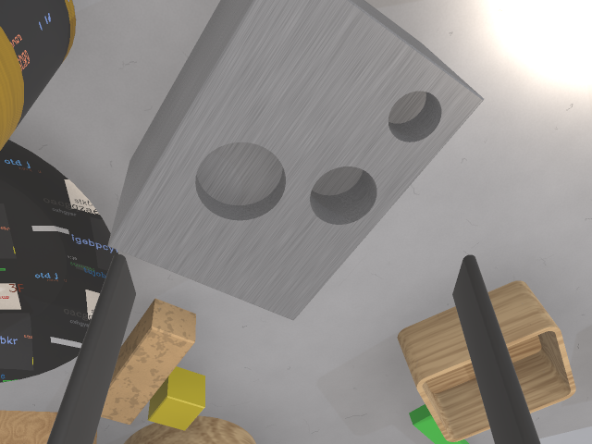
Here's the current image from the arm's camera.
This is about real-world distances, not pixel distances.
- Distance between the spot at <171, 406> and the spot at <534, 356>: 22.0cm
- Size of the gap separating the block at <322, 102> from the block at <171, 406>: 10.5cm
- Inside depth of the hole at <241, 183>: 0.9cm
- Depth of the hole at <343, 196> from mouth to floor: 2.0cm
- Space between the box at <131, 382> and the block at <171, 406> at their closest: 0.6cm
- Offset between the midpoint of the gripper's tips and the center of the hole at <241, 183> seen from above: 1.3cm
